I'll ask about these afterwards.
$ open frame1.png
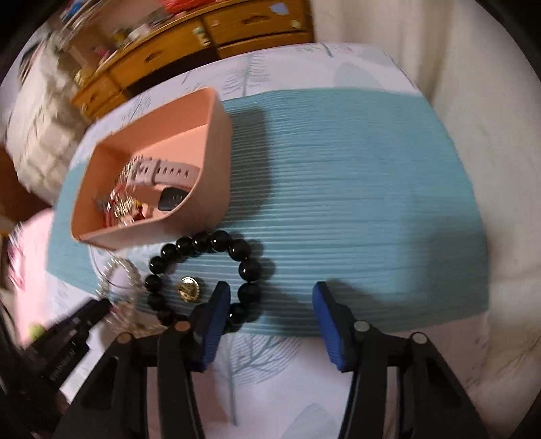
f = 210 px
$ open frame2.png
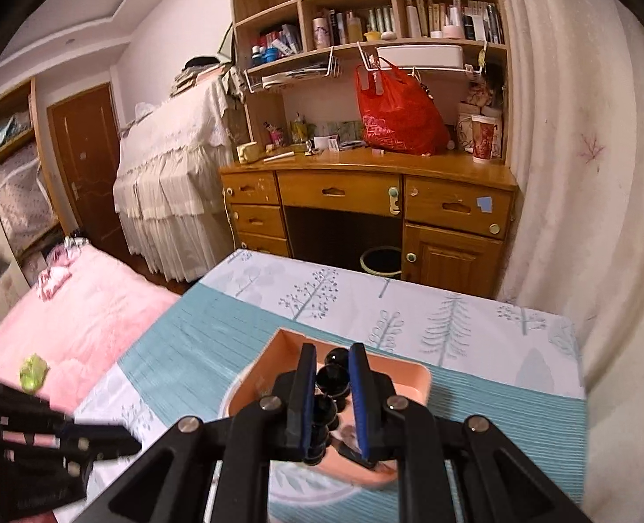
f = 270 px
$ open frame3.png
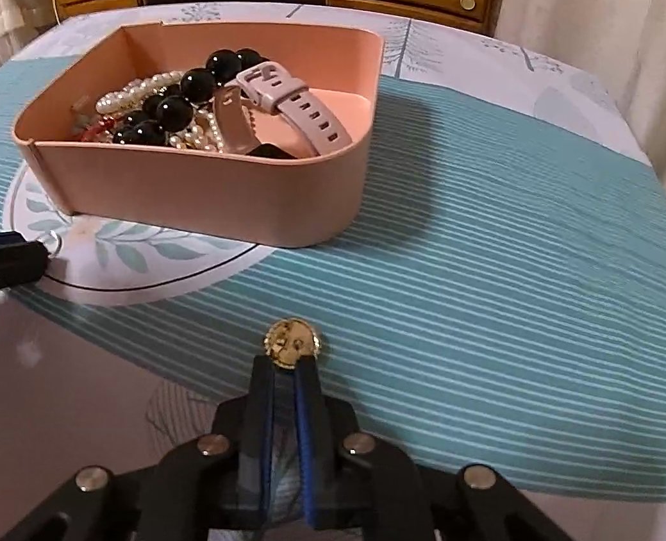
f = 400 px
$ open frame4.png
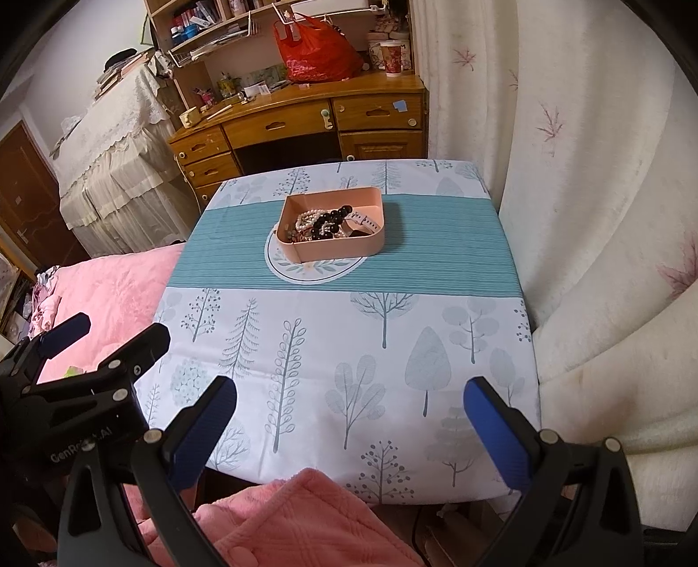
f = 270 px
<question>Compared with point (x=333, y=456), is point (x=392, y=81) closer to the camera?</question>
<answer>No.</answer>
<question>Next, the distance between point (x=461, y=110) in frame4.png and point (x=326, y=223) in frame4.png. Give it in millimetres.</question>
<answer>Around 457 mm.</answer>
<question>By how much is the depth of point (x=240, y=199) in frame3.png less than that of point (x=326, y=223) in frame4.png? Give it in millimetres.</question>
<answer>330 mm.</answer>
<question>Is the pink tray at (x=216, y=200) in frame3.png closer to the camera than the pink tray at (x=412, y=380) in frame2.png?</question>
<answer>Yes.</answer>
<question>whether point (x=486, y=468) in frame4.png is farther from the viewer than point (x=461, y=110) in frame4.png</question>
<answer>No.</answer>
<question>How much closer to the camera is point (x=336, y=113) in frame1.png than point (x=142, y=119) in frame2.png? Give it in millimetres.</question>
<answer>1362 mm.</answer>
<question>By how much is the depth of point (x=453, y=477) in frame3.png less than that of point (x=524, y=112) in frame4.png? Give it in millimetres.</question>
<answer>173 mm.</answer>
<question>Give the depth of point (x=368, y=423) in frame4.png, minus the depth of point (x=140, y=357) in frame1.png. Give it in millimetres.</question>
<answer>231 mm.</answer>
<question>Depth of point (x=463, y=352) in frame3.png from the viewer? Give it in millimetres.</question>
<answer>Around 139 mm.</answer>
